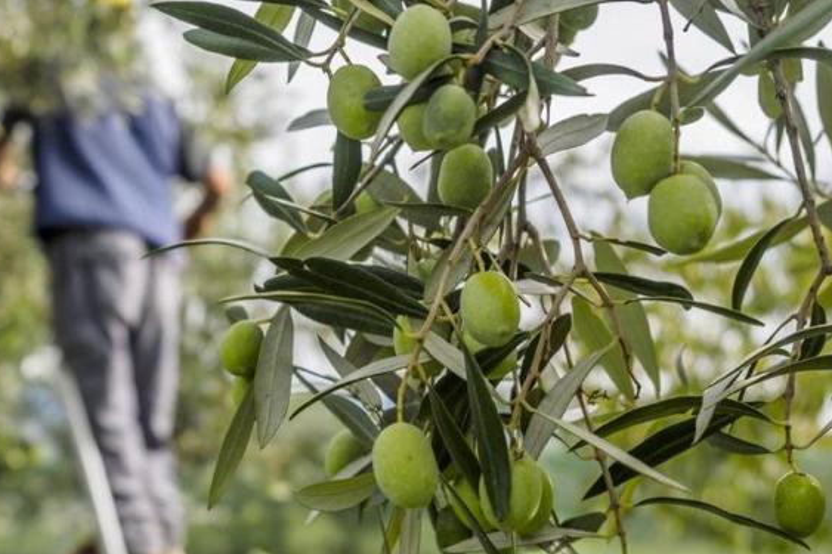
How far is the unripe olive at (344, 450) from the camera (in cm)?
67.3
